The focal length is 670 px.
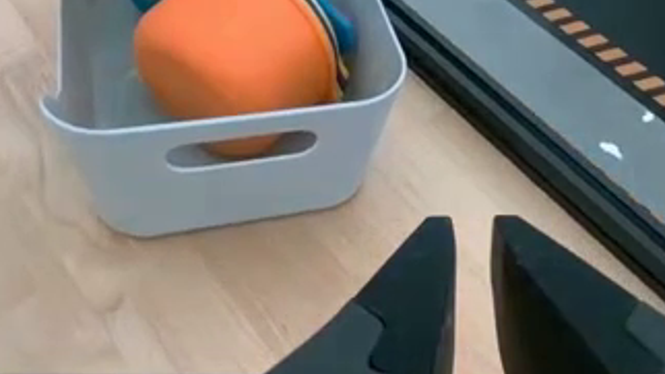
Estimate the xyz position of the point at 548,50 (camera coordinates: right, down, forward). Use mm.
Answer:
(546, -343, 1625)

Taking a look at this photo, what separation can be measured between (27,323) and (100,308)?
0.086 feet

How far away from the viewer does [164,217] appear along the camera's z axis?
0.295m

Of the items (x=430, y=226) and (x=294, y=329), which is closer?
(x=430, y=226)

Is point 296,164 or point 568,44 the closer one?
point 296,164

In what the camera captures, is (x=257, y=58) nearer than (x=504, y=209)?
Yes

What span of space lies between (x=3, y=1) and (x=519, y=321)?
382 mm

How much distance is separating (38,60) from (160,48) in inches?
4.06

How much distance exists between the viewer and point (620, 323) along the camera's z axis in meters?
0.067

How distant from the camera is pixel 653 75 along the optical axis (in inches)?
63.04

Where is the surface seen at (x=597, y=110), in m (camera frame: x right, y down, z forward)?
(0.626, -0.178, 1.515)

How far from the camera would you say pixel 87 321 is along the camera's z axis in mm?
282

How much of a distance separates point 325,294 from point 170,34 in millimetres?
130

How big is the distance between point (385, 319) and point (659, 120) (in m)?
1.641

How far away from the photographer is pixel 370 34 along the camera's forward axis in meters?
0.304

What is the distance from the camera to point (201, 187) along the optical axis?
0.283 metres

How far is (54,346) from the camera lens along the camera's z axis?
275mm

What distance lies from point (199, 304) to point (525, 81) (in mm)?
1398

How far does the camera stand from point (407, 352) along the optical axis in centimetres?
6.4

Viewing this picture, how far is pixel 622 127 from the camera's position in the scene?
58.59 inches

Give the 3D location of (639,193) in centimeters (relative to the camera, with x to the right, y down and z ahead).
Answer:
(65.7, 1.5, 137.8)

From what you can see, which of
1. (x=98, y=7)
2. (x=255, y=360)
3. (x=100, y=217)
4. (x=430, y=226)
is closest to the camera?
(x=430, y=226)

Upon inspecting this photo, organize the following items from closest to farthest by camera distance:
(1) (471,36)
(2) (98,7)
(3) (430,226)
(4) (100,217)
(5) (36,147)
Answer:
1. (3) (430,226)
2. (4) (100,217)
3. (5) (36,147)
4. (2) (98,7)
5. (1) (471,36)
